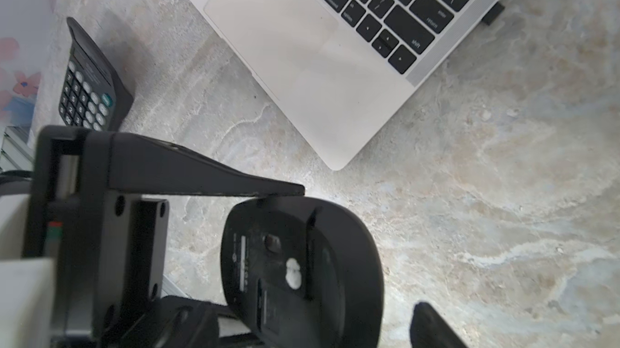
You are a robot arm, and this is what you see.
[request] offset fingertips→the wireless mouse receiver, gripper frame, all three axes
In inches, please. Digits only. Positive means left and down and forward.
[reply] (-5.0, -2.7, +7.0)
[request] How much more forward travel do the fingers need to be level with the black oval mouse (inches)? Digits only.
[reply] 0.3
